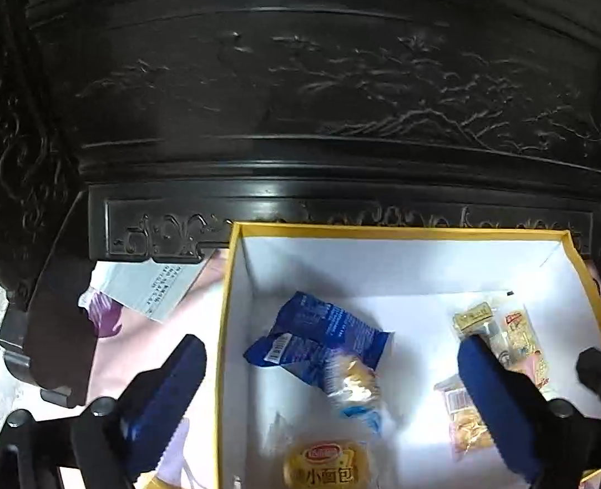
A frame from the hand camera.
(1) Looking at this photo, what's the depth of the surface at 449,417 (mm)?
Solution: About 273 mm from the camera.
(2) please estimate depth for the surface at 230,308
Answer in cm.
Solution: I'd say 23.8 cm.
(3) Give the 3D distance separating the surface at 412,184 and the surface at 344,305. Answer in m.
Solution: I'd say 0.141 m.
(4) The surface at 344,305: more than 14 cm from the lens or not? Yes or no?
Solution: yes
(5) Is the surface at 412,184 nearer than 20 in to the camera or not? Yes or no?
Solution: yes
